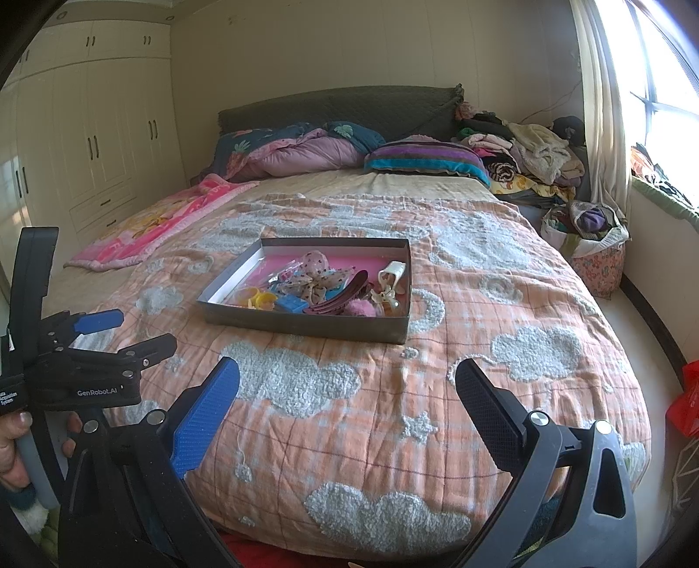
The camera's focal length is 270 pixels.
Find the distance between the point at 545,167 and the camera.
119.5 centimetres
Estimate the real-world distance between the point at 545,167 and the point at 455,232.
128.5 centimetres
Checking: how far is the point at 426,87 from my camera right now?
169.6 centimetres
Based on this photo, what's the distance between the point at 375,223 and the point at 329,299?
35.8 centimetres
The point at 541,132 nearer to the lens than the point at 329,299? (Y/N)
N
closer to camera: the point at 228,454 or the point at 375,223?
the point at 228,454
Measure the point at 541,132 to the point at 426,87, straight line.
100.1 centimetres
